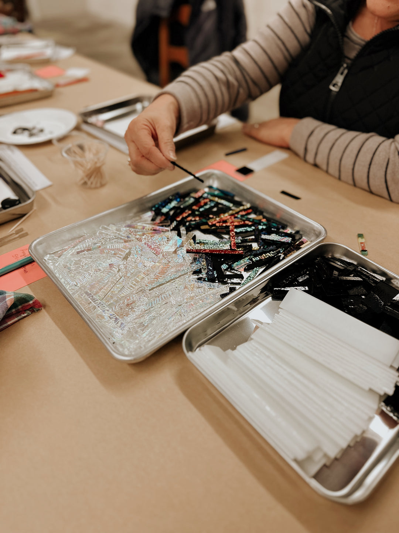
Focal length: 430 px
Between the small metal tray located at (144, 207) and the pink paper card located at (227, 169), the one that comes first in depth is the small metal tray.
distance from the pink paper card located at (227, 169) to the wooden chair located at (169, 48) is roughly 660 mm
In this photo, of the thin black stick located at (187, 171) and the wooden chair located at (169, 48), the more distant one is the wooden chair.
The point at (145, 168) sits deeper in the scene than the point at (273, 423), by 195 mm.
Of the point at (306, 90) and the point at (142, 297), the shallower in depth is the point at (142, 297).
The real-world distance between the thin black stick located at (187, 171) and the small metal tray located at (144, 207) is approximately 66 mm.
